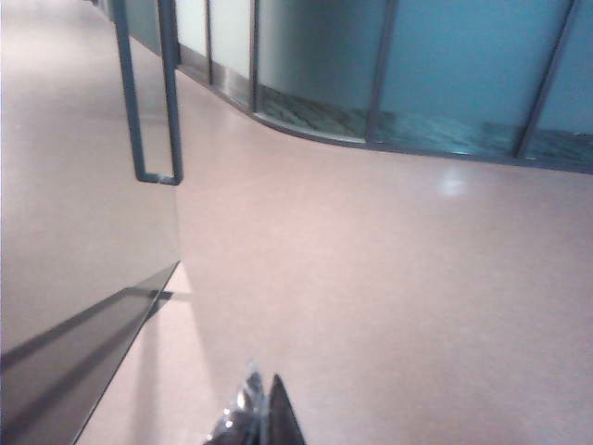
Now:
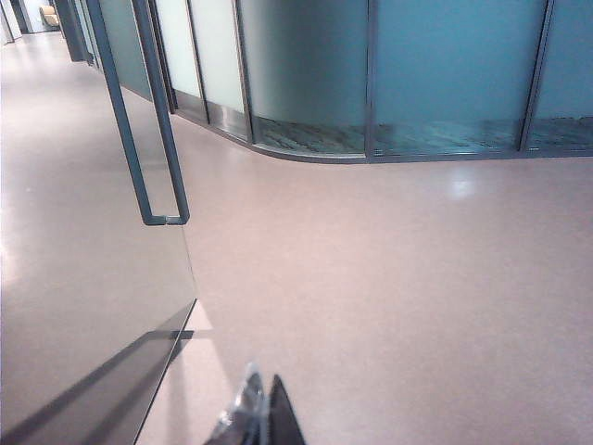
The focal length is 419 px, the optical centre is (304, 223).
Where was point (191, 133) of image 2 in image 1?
[191, 92]
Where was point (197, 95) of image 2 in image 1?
[203, 54]
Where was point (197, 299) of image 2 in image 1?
[180, 262]
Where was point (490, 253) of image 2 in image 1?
[472, 255]
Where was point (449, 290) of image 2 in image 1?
[428, 286]
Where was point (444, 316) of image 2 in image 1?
[419, 310]
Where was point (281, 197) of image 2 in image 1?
[275, 170]
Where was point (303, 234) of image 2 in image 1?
[293, 211]
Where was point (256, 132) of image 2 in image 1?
[258, 100]
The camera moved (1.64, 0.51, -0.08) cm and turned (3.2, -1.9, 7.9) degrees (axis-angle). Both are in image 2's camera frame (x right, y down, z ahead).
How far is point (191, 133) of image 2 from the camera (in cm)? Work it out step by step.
Match in image 1: (191, 92)
Lens distortion: small
Corrected for the turn = (191, 92) rotated by (-3.2, 1.9, -7.9) degrees = (192, 134)
Shift in x = 192 - 191 = 1 px, too small to triangulate
Depth by eye ≈ 350.6 cm
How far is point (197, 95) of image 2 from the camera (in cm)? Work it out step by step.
Match in image 1: (203, 54)
Lens distortion: small
Corrected for the turn = (203, 54) rotated by (-3.2, 1.9, -7.9) degrees = (199, 96)
Shift in x = 199 - 197 = 2 px, too small to triangulate
Depth by eye ≈ 350.9 cm
